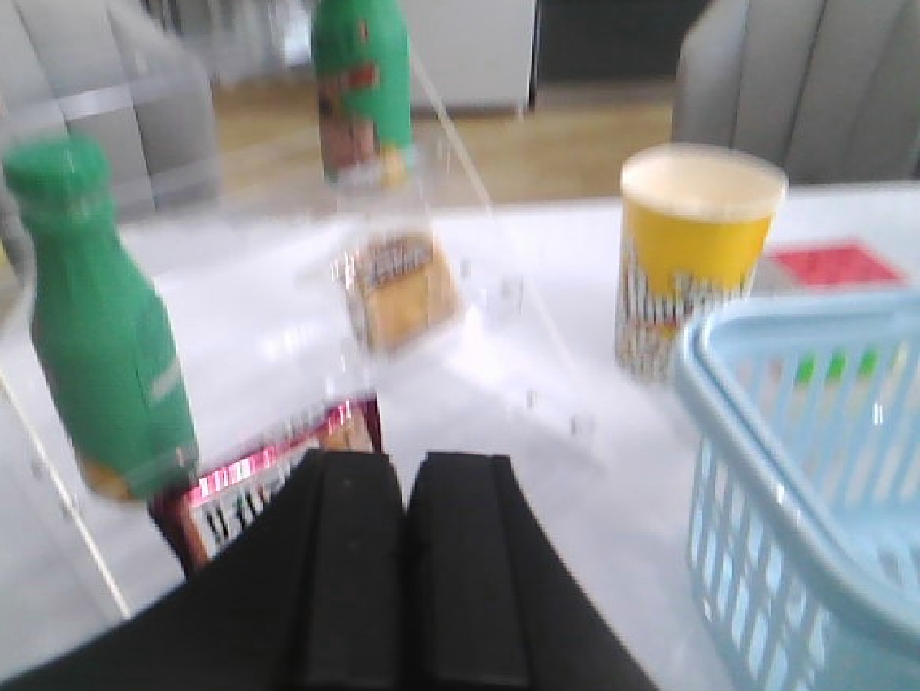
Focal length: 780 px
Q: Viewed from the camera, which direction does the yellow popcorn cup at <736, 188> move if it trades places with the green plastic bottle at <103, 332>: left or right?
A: left
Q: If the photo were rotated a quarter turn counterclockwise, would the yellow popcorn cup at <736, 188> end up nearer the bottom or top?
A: top
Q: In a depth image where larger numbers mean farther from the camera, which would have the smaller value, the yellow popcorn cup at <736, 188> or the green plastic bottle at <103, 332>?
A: the green plastic bottle
